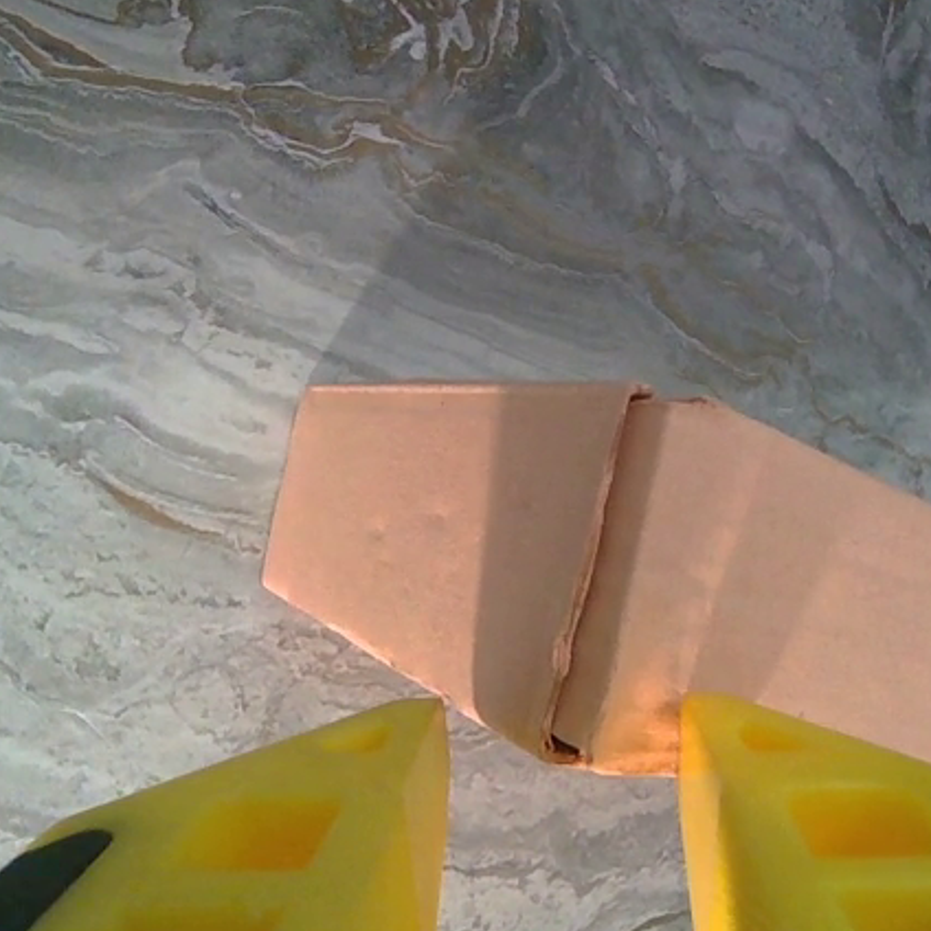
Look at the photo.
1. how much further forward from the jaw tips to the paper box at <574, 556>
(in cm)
Something like 0.9 centimetres.
